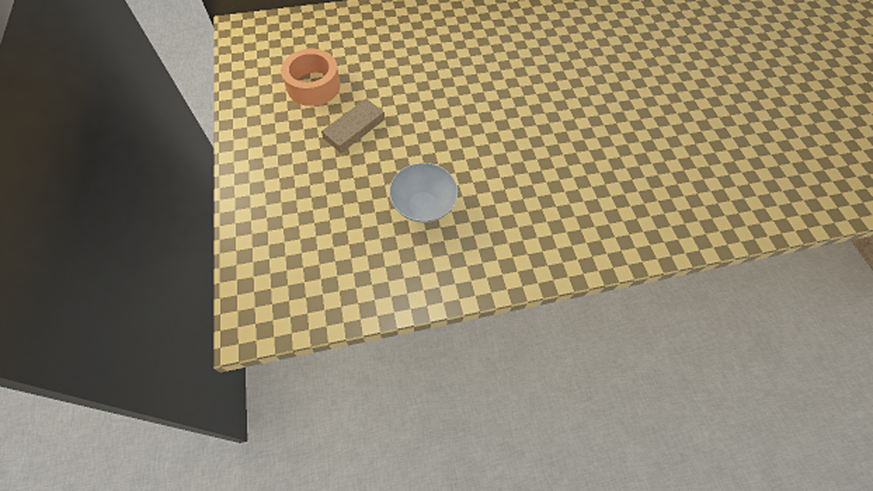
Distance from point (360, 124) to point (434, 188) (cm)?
18.9 cm.

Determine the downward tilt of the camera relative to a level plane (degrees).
64°.

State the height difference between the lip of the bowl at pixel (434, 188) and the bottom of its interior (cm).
4.3 cm.

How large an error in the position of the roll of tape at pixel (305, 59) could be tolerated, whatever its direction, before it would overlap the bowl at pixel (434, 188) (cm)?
24.2 cm.

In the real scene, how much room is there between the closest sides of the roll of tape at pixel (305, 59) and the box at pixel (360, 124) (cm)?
6.2 cm.

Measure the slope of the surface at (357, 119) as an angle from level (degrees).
1°.

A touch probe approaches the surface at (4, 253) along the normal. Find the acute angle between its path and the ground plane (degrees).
0°.

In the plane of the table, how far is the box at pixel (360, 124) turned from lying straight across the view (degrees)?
47°.

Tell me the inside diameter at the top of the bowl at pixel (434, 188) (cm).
10.9 cm.

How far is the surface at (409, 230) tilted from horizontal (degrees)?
0°.

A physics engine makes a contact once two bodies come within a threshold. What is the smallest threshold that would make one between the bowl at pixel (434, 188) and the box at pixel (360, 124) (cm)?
13.0 cm.

